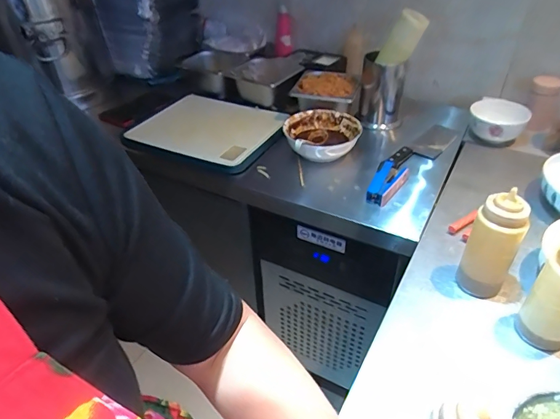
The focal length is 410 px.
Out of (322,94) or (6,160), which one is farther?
(322,94)

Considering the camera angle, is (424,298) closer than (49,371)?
No

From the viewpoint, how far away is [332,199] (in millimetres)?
836

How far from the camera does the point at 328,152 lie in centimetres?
91.0

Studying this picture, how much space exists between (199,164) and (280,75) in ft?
1.14

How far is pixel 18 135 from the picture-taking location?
0.599ft

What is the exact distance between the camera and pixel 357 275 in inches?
34.81

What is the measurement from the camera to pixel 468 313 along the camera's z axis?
62.3 centimetres

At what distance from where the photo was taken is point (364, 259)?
2.745 feet

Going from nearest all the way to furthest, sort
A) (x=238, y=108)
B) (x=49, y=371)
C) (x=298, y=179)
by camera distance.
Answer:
(x=49, y=371) < (x=298, y=179) < (x=238, y=108)

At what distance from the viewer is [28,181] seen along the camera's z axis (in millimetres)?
181

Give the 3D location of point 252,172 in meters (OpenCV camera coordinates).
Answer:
(-0.060, -0.081, 0.907)

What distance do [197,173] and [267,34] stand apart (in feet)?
1.85

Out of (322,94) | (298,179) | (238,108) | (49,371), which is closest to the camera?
(49,371)

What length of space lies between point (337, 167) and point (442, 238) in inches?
11.29

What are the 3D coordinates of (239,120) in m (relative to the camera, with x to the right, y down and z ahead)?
(-0.116, -0.254, 1.178)

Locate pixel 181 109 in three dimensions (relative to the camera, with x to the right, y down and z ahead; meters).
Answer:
(-0.305, -0.311, 1.289)

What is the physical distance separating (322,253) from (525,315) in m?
0.41

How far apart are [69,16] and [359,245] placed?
3.112ft

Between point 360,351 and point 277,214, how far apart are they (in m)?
0.41

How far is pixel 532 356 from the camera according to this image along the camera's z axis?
57.5 centimetres

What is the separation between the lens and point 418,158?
0.95 meters
